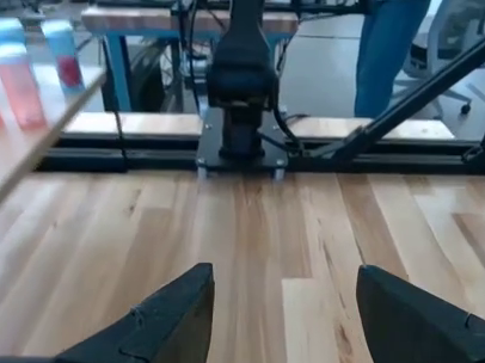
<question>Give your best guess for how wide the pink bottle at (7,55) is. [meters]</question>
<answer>The real-world width of the pink bottle at (7,55) is close to 0.024 meters.</answer>
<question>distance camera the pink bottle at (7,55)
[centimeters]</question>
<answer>The pink bottle at (7,55) sits 29.5 centimeters from the camera.</answer>
